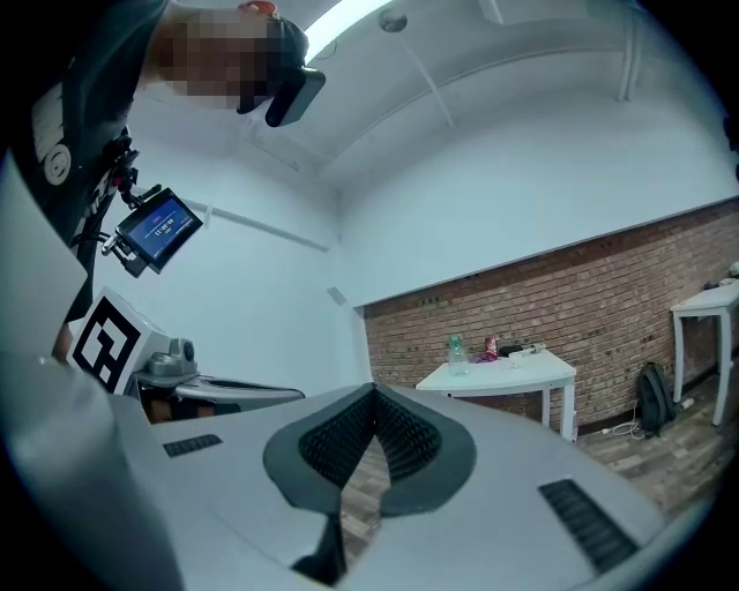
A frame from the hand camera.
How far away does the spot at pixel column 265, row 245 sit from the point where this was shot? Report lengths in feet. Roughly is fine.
~5 feet
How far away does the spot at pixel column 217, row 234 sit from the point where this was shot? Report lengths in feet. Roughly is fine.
~4 feet
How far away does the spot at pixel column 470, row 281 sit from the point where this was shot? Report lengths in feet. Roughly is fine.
~4 feet
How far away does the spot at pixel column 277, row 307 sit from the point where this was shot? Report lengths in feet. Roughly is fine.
~5 feet
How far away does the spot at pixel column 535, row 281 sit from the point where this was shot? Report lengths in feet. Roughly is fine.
~3 feet
